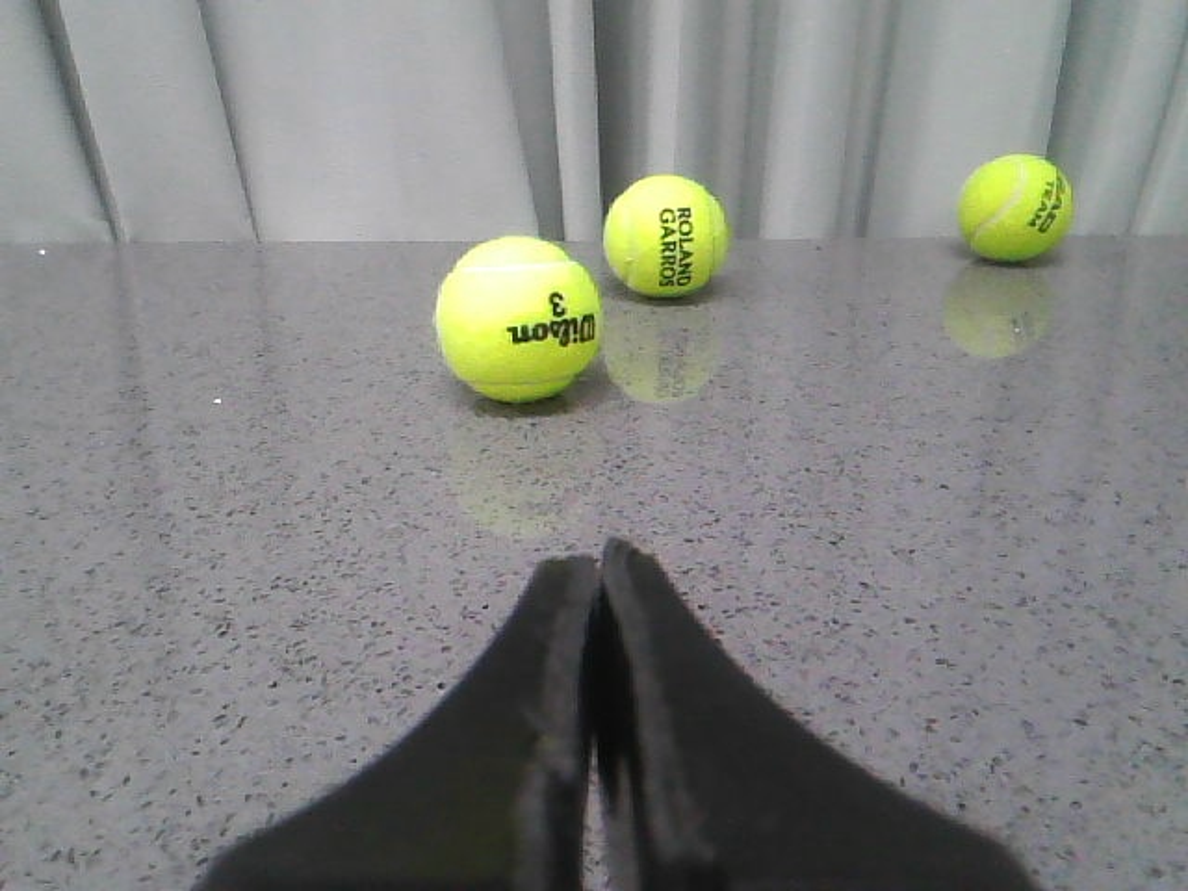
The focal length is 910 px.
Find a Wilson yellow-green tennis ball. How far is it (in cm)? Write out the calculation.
Pixel: (516, 320)
Opposite edges: (458, 377), (574, 261)
Apparent span = sqrt((574 - 458)^2 + (377 - 261)^2) = 164 px
Real span ≈ 6.6 cm
Depth = focal length * real span / apparent span = 910 * 6.6 / 164 = 36.6 cm
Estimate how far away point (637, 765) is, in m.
0.081
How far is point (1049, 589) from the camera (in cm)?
26.1
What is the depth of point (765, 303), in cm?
50.8
